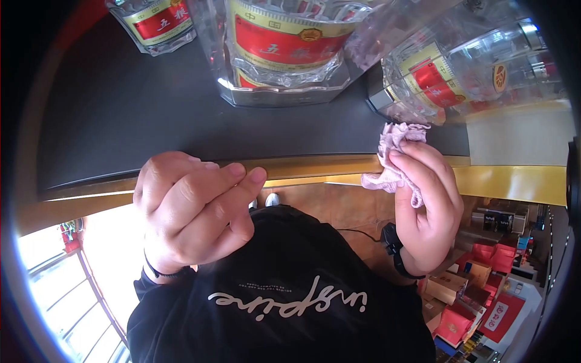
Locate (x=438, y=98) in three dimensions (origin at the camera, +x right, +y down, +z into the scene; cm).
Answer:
(12.8, -7.6, 12.1)

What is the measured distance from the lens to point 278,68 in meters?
0.103

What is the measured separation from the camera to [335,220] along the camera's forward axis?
5.291 ft

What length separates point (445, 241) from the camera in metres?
0.144

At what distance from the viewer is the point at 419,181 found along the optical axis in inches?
5.65

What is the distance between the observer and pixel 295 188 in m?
1.496

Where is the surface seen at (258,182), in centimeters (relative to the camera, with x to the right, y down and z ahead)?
(-3.0, 0.1, 14.0)

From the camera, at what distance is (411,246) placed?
0.573 ft

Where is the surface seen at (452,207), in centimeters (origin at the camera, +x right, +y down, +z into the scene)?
(14.7, 2.4, 13.0)

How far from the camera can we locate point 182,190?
89 mm

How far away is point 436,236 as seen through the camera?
140mm

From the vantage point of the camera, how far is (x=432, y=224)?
0.140 m

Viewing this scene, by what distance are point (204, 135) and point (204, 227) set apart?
0.076m
